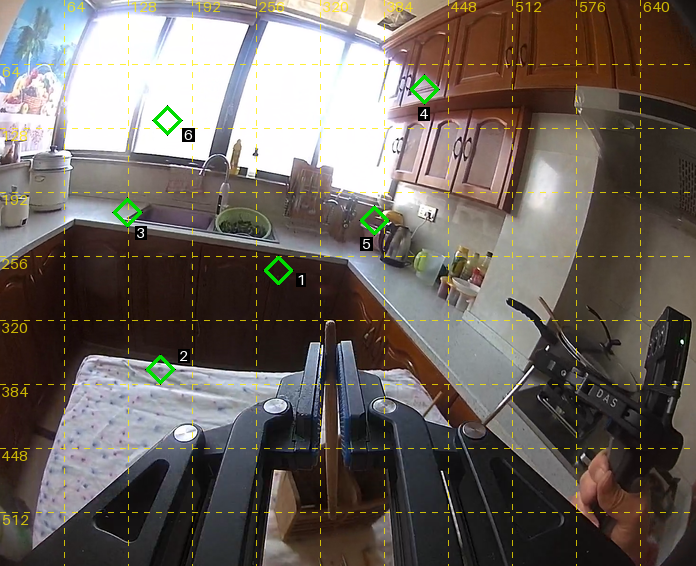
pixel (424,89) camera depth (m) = 1.23
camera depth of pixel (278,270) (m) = 1.39
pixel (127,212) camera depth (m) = 1.20
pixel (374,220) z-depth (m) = 1.94
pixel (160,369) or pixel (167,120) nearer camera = pixel (160,369)
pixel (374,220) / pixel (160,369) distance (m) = 1.66
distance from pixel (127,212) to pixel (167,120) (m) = 0.80
